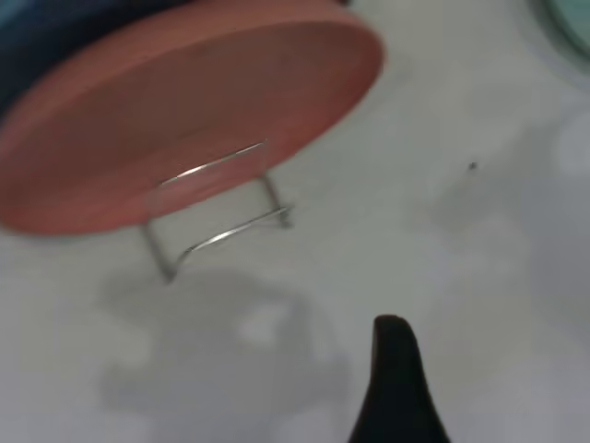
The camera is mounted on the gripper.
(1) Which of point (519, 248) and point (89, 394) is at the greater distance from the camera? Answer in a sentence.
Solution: Point (519, 248) is further.
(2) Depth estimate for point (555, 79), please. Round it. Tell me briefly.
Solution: Close to 44 centimetres.
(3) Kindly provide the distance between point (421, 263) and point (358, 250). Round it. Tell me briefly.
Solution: 5 centimetres
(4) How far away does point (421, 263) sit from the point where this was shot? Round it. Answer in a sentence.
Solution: I'd say 40 centimetres.
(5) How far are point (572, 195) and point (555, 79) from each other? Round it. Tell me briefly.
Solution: Close to 9 centimetres.
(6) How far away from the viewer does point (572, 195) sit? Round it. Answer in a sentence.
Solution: Point (572, 195) sits about 43 centimetres away.
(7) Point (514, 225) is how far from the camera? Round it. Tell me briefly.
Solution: About 42 centimetres from the camera.
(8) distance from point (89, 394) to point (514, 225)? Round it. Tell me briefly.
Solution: ~31 centimetres
